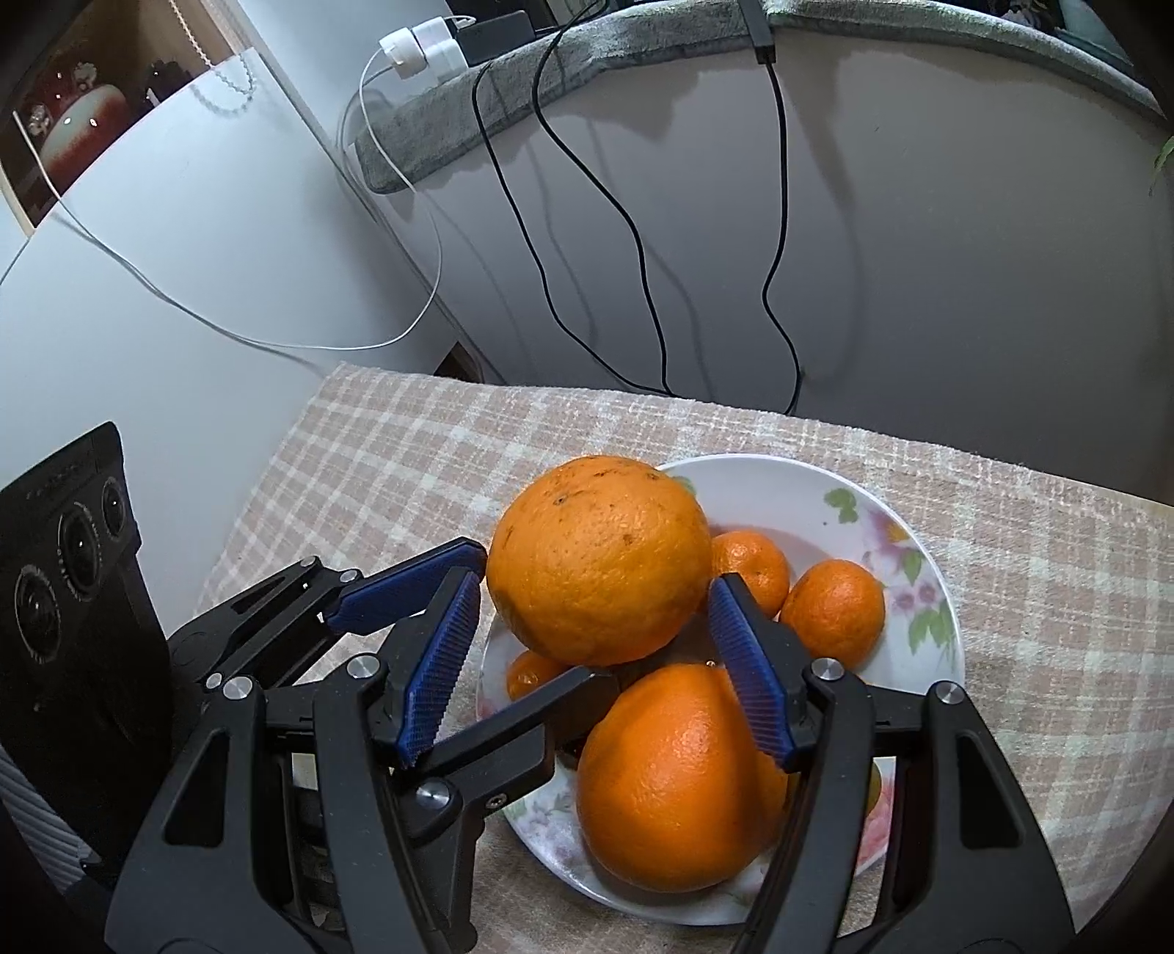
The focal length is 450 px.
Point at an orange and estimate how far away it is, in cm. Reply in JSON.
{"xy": [596, 571], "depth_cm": 11.6}
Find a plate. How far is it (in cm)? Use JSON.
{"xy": [817, 514], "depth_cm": 15.7}
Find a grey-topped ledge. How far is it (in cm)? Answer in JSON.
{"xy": [425, 130], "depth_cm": 31.2}
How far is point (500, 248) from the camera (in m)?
0.435
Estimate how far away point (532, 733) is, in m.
0.080
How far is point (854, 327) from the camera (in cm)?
33.0
